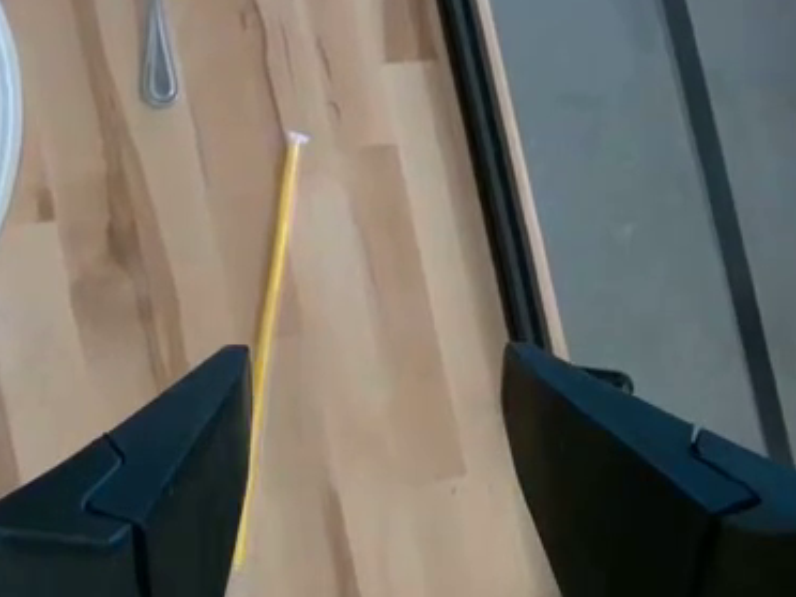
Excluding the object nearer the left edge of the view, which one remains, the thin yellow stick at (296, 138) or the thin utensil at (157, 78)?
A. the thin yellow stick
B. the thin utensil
A
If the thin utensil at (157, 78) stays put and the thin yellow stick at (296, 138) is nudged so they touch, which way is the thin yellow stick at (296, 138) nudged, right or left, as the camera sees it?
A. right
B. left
B
